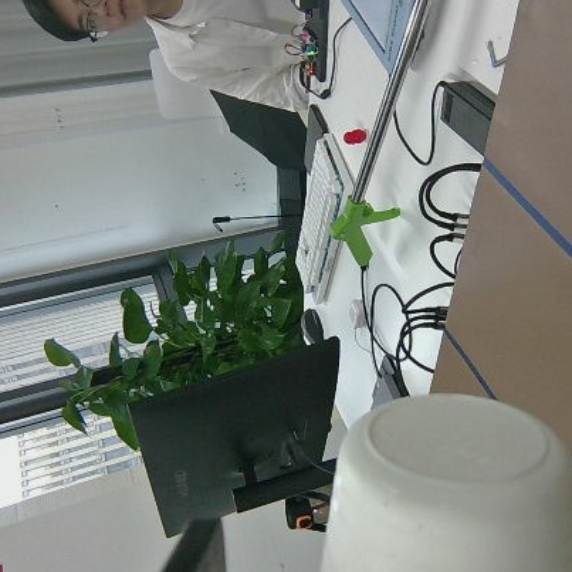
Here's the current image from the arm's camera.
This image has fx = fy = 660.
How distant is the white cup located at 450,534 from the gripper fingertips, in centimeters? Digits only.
2.6
